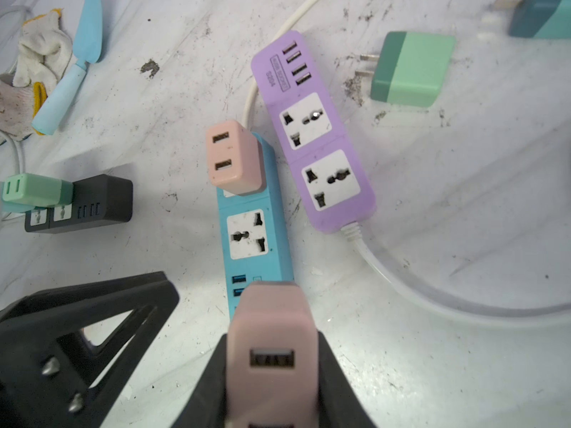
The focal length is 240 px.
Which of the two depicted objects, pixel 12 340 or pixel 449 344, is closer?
pixel 12 340

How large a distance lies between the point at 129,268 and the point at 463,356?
0.317m

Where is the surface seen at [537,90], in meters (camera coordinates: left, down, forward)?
(-0.171, -0.079, 0.174)

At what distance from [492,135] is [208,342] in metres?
0.281

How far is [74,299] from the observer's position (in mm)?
148

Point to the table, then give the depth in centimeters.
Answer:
(451, 222), 18.1 centimeters

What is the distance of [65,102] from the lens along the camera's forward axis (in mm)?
320

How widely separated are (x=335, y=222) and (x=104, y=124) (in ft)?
1.099

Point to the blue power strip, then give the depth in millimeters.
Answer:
(253, 229), 193 millimeters

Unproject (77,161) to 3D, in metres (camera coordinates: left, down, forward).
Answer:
(0.294, -0.069, 0.319)

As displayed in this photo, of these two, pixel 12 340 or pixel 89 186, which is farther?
pixel 89 186

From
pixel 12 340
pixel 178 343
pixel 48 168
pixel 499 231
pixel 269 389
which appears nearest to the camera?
pixel 269 389

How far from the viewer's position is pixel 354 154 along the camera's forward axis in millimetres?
175

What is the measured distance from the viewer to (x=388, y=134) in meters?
0.200

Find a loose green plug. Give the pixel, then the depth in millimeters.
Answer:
[410,68], 174 millimeters

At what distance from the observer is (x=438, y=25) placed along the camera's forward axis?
19.6 centimetres

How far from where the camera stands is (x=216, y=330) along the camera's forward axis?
22.8cm

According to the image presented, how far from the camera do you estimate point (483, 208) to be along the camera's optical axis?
6.95 inches

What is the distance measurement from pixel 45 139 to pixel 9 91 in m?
0.105

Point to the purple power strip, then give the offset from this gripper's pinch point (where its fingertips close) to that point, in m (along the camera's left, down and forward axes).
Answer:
[314,129], offset (-0.029, -0.109, 0.091)

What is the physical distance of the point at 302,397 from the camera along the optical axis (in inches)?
2.64
